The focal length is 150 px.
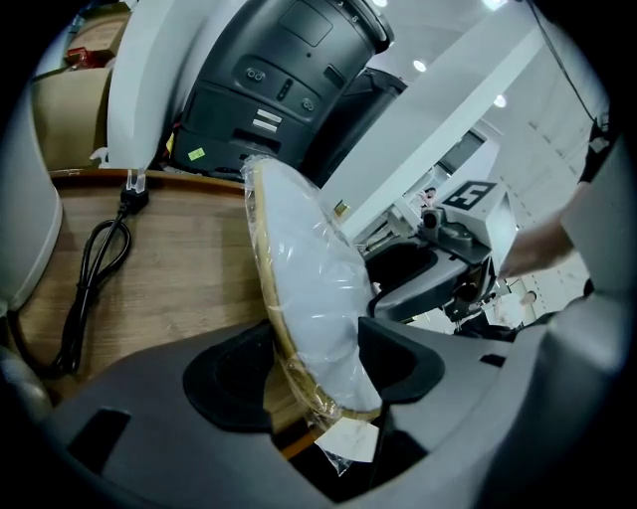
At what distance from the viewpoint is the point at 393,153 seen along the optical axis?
18.34 inches

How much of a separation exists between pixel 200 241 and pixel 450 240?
0.252 metres

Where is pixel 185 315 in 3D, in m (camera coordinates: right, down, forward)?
(-0.106, 0.053, 0.093)

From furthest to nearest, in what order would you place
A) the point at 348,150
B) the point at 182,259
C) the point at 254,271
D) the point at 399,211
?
the point at 348,150 > the point at 399,211 > the point at 254,271 > the point at 182,259

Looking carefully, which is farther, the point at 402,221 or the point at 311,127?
the point at 402,221

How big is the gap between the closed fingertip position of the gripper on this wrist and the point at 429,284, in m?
0.085

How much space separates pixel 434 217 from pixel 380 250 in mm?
74

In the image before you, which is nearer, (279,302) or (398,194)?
(279,302)

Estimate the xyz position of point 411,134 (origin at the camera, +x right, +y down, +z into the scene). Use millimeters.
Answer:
(343, -421, 408)

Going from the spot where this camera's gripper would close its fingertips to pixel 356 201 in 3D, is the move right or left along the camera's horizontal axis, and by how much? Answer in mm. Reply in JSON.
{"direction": "right", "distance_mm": 158}

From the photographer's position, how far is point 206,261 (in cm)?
12.5

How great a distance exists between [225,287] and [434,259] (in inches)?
7.75

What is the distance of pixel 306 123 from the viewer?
1.698ft

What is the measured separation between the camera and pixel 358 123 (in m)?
0.686

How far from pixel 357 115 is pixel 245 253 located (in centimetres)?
98.9

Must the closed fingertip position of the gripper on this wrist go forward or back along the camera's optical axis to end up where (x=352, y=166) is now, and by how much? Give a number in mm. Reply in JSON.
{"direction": "forward", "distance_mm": 487}

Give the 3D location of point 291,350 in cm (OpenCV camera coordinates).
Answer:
(-1.5, 6.1, 8.0)

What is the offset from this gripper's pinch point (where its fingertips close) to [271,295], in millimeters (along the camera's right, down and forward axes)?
(-36, -25, -21)

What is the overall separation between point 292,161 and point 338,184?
255 millimetres

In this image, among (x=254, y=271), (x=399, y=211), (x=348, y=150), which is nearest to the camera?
(x=254, y=271)

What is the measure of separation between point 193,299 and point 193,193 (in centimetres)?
13.0

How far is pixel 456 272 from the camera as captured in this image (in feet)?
0.313

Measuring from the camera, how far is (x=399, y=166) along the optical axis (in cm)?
45.7

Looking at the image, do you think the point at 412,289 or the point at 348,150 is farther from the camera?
the point at 348,150

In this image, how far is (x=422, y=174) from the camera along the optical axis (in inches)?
21.39

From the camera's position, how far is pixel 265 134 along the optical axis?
482 millimetres

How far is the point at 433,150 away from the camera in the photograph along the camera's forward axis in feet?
1.401
